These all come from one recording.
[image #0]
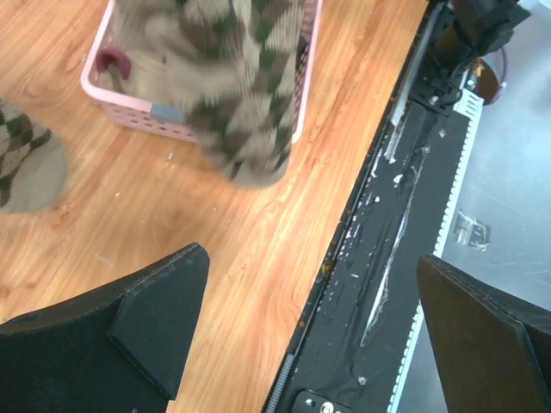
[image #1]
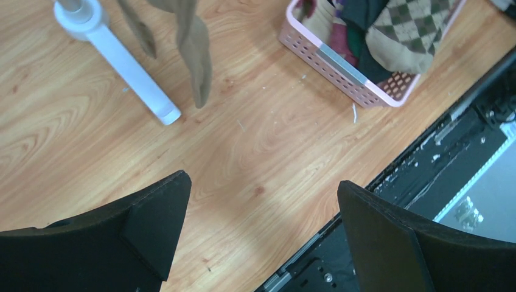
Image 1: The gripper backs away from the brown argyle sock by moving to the left.
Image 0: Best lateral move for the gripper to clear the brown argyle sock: right.
